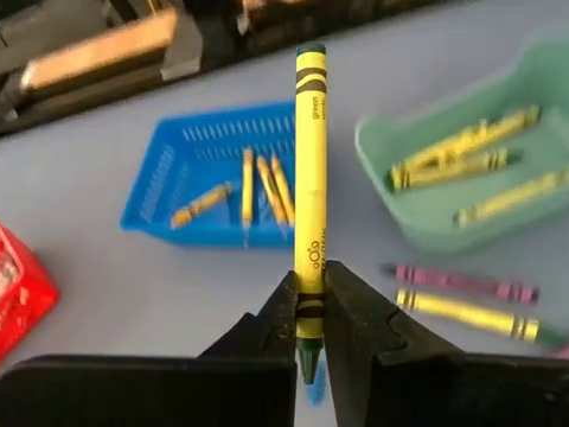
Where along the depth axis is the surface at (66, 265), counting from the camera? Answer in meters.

~0.368 meters

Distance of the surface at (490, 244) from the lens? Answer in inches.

~10.0 inches

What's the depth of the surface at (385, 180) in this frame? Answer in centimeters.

~29.7 centimeters

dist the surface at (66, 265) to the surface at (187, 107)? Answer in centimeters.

~20.9 centimeters

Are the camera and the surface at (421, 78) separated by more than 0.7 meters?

nope

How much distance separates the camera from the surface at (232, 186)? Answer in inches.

~13.6 inches

